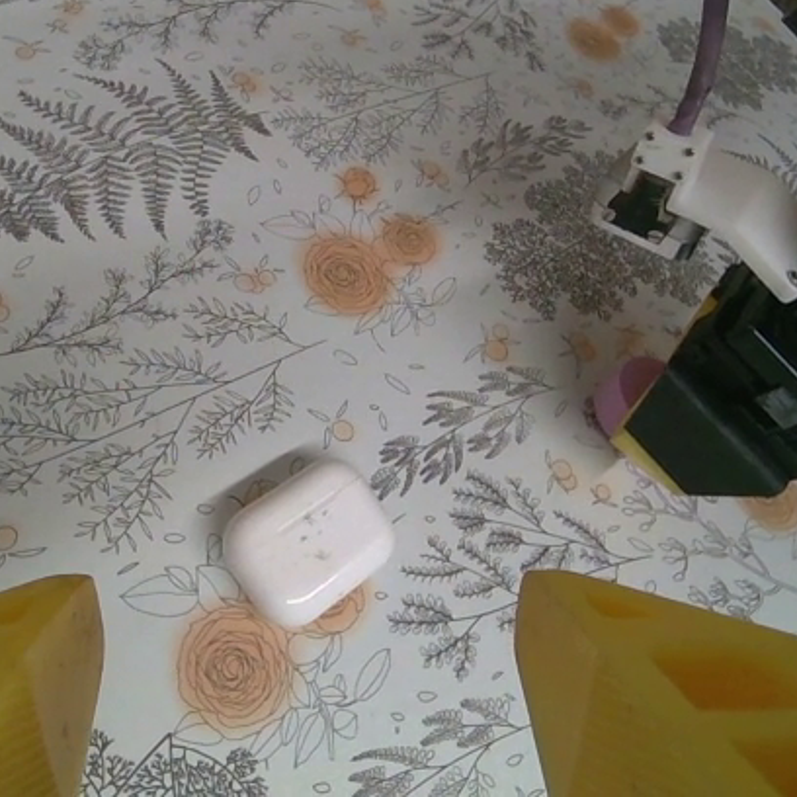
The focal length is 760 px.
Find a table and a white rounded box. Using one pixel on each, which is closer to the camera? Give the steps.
Table: pixel (55, 370), depth ~ 29.0 cm
White rounded box: pixel (309, 542), depth ~ 26.1 cm
Depths: 26.1 < 29.0
Closer to the camera: white rounded box
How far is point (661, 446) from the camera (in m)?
0.289
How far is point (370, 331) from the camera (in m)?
0.338
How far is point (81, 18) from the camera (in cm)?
38.8
